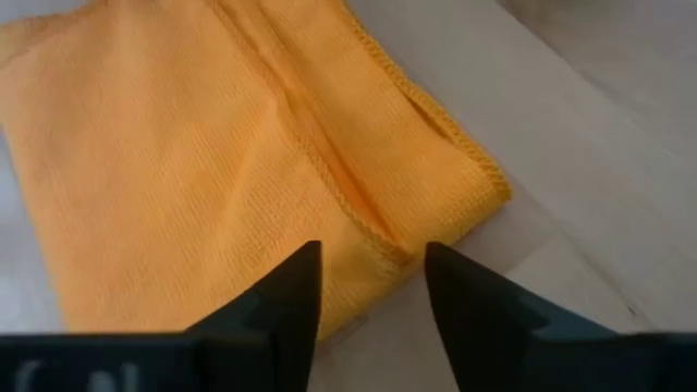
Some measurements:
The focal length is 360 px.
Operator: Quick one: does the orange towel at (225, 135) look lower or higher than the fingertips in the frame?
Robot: higher
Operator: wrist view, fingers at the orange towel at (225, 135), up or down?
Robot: up
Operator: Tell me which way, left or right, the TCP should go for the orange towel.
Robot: left
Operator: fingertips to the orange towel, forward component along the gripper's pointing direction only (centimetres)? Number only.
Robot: 4.7
